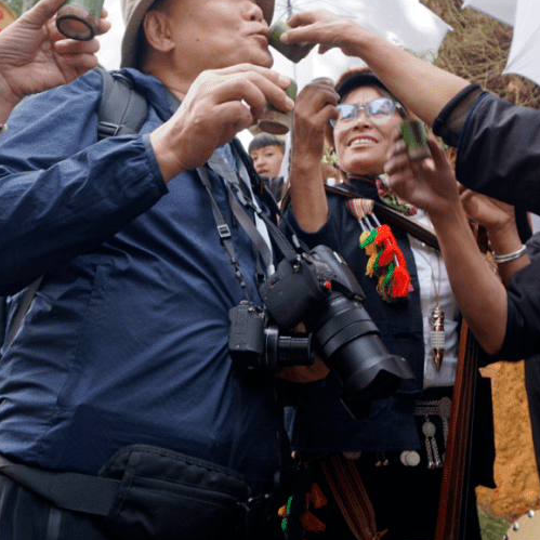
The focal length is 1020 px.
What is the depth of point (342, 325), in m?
1.269
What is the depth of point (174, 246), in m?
1.231
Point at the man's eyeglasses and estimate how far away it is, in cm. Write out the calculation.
Position in the image: (370, 110)
Edges: (331, 121), (403, 107)
Size in pixels = sqrt((403 - 331)^2 + (121 - 107)^2) = 73 px
Real size ≈ 14.8 cm
Distance from the camera = focal length * real size / size in pixels = 1020 * 14.8 / 73 = 206.8 cm
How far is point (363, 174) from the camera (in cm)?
208.0
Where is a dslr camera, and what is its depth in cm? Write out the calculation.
Position in the image: (325, 327)
Edges: (259, 294), (411, 378)
Size in pixels = sqrt((411 - 259)^2 + (378 - 294)^2) = 174 px
Real size ≈ 21.2 cm
Distance from the camera = focal length * real size / size in pixels = 1020 * 21.2 / 174 = 124.3 cm
